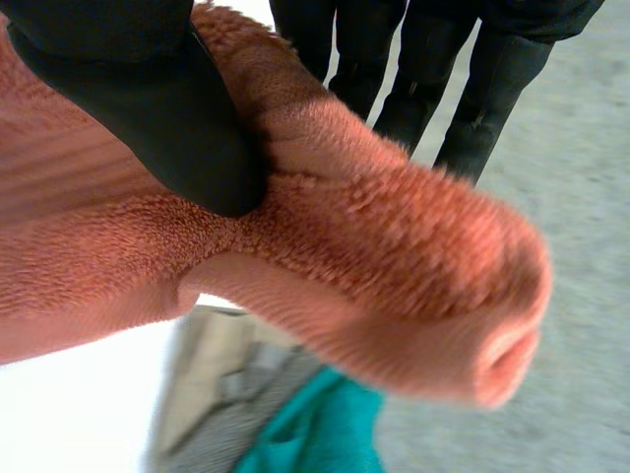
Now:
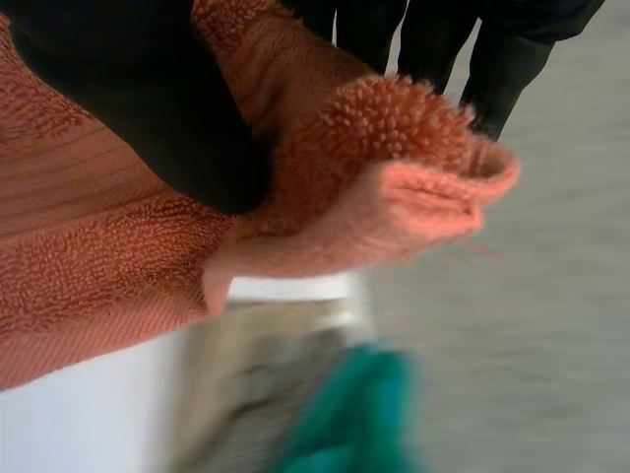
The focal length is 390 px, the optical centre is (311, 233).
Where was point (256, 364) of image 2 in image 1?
[237, 366]
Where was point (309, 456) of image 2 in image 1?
[272, 449]
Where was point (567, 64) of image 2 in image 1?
[552, 106]
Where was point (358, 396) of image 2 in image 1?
[326, 402]
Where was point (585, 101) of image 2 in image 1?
[568, 140]
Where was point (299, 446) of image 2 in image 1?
[266, 440]
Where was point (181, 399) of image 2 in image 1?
[168, 393]
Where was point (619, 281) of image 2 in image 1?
[595, 313]
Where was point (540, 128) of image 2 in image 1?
[526, 163]
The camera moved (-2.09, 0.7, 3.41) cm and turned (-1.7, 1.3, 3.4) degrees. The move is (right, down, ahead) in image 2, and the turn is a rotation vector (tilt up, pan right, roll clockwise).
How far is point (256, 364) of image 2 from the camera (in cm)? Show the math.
Same point in image 1: (237, 366)
Lens distortion: small
With the camera's turn undone = (237, 366) rotated by (1.7, -1.3, -3.4) degrees = (236, 358)
Shift in x = 236 - 256 = -20 px
Pixels from centre = 236 - 311 = -75 px
Depth = (focal length * move right - pixels from centre * move ahead) / shift = (390 * (-2.09) - (-75) * 3.41) / (-20) = (-815.1 - (-255.75)) / (-20) = -559.35 / (-20) = 28.0 cm
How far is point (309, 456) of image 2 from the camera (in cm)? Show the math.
Same point in image 1: (272, 449)
Lens distortion: small
With the camera's turn undone = (272, 449) rotated by (1.7, -1.3, -3.4) degrees = (276, 437)
Shift in x = 276 - 309 = -33 px
Pixels from centre = 276 - 311 = -35 px
Depth = (focal length * move right - pixels from centre * move ahead) / shift = (390 * (-2.09) - (-35) * 3.41) / (-33) = (-815.1 - (-119.35)) / (-33) = -695.75 / (-33) = 21.1 cm
